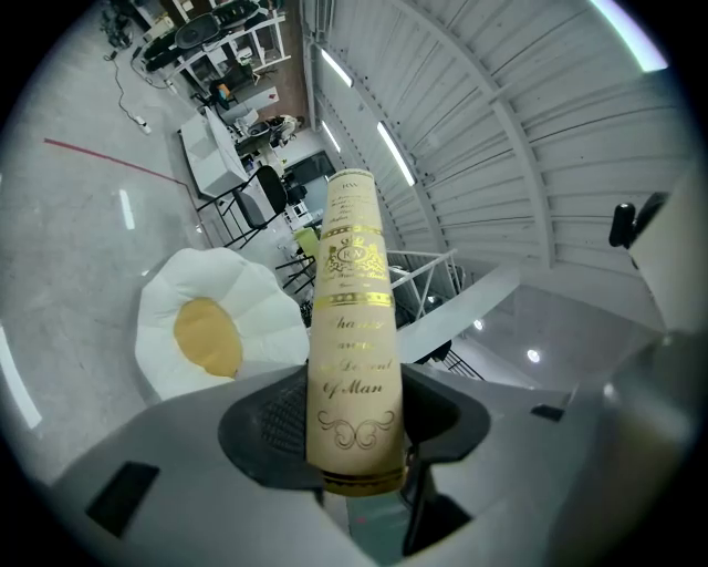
In this image, the depth of the point at (242, 241) is roughly 1.87 metres.
Taking depth into account, the point at (418, 213) and the seat seen at (210, 332) are 4.16 metres apart.
The camera is separated from the seat seen at (210, 332) by 0.64 metres.
The picture puts the point at (273, 182) at a depth of 1.24 metres.
The point at (418, 213) appears at a camera distance of 3.62 metres.
The Euclidean distance from the point at (271, 253) to the point at (273, 182) measures 1.75 metres.
